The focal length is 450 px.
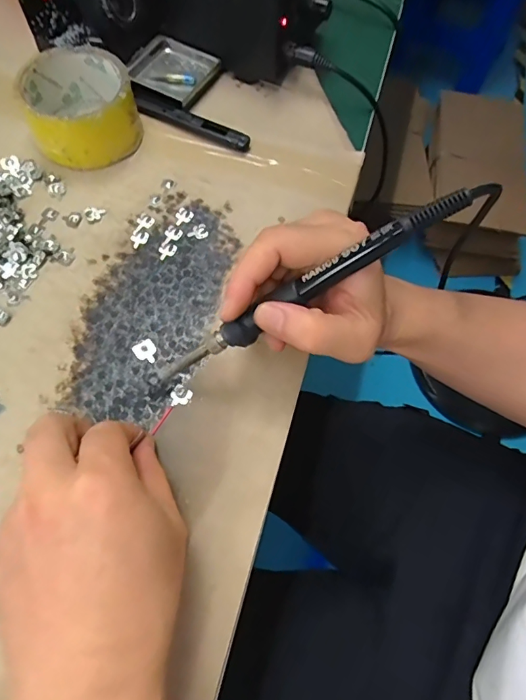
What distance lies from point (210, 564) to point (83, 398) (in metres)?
0.13

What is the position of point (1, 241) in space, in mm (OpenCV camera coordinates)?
(-192, -80, 328)

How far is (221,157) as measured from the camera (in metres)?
0.38

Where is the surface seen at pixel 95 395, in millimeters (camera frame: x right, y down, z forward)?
(-110, 30, 294)

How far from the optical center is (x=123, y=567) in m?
0.18

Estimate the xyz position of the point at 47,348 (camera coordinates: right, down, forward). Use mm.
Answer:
(-147, -1, 305)

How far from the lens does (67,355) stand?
0.30 m

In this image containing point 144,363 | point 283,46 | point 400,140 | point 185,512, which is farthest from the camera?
point 400,140

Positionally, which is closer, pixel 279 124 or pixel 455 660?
pixel 455 660

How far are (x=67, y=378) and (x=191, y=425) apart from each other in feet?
0.29

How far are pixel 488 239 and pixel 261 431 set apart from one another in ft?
3.68

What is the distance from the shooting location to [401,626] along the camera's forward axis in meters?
0.37

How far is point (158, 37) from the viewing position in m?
0.42

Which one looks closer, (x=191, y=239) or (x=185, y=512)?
(x=185, y=512)

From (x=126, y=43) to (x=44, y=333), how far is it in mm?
277

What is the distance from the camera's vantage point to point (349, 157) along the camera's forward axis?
39.3 centimetres

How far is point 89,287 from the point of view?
0.33 m

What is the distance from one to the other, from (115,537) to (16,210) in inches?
11.06

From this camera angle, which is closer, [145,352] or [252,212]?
[145,352]

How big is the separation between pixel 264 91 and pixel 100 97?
5.97 inches

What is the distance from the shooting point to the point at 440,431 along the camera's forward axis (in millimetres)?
500

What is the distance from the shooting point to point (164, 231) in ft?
1.15

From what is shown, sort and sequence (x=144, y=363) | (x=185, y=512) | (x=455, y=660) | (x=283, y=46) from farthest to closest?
(x=283, y=46) → (x=455, y=660) → (x=144, y=363) → (x=185, y=512)
